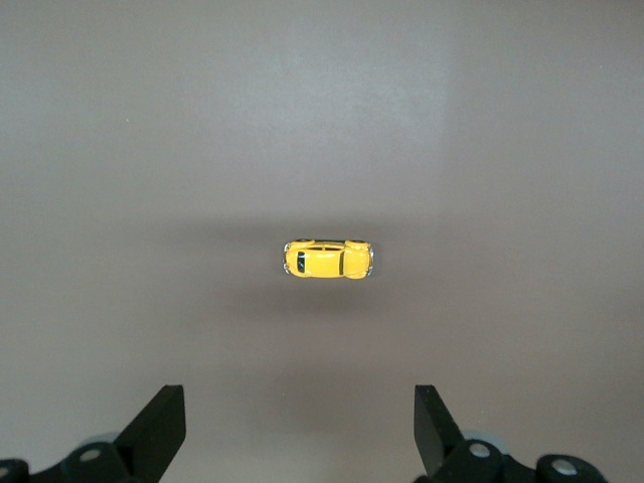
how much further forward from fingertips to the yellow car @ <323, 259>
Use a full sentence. Moving straight along its axis, the tool tip reaches the level of the yellow car @ <323, 259> after 0.312 metres.
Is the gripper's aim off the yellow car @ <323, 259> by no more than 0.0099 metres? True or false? false
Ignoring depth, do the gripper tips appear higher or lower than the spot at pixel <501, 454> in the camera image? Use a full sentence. In the camera image, the gripper tips appear higher than the spot at pixel <501, 454>.
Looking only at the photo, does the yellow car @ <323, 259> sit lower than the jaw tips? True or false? False.
